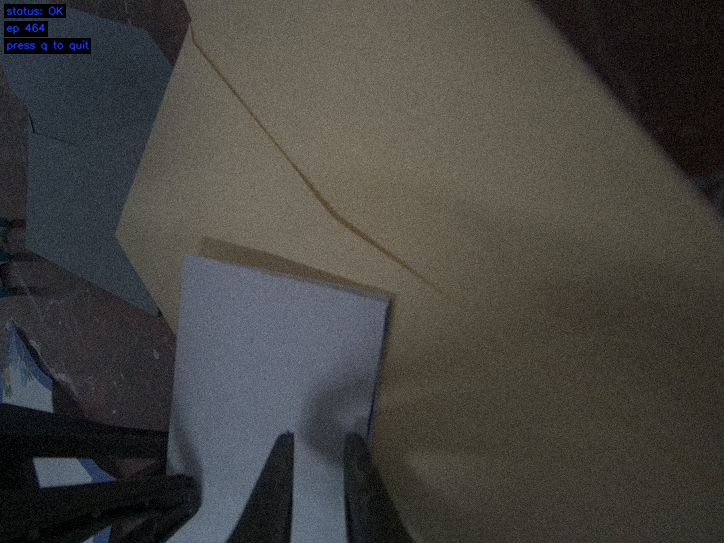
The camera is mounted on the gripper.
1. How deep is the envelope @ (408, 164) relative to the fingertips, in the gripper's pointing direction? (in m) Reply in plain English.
0.025 m forward.
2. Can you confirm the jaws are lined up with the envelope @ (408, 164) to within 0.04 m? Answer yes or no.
no
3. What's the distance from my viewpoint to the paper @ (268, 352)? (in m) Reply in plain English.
It's about 0.105 m away.
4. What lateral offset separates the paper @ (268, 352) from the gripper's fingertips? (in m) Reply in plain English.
Probably 0.018 m to the left.
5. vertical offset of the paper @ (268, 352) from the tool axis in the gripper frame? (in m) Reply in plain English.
Estimate: 0.018 m up.
